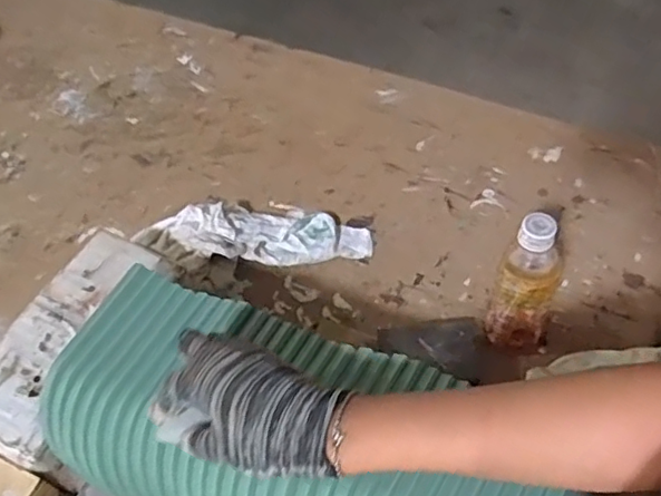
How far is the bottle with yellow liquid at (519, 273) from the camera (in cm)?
59.1
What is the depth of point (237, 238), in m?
0.68
